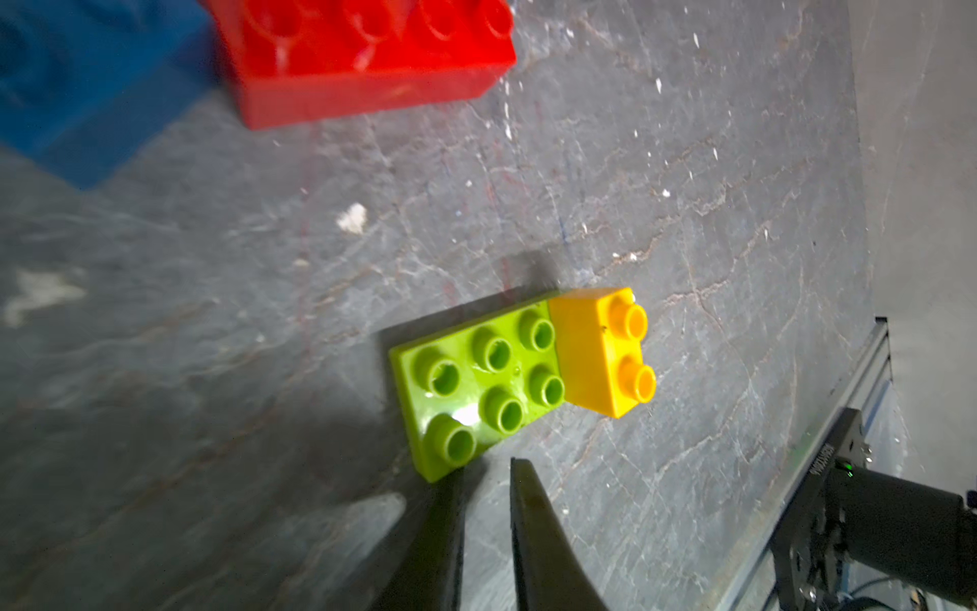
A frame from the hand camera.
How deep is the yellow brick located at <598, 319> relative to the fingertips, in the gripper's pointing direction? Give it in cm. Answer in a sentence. The axial distance from the jaws to the yellow brick located at <598, 319> is 1.6 centimetres.
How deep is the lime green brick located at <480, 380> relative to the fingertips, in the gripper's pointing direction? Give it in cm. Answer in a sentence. The axial distance from the jaws to the lime green brick located at <480, 380> is 0.7 centimetres.
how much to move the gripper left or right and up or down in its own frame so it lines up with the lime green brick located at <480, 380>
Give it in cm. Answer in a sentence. Aligning the claw with the lime green brick located at <480, 380> in gripper coordinates takes 0.2 centimetres left and 2.9 centimetres up.
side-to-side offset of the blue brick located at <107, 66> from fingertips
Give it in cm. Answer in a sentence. The off-center distance of the blue brick located at <107, 66> from the gripper centerline is 5.3 centimetres left.
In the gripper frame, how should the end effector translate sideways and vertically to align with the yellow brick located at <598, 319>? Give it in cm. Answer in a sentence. The alignment correction needed for the yellow brick located at <598, 319> in the gripper's own frame is 3.0 centimetres right and 4.1 centimetres up.
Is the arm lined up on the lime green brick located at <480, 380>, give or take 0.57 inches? no
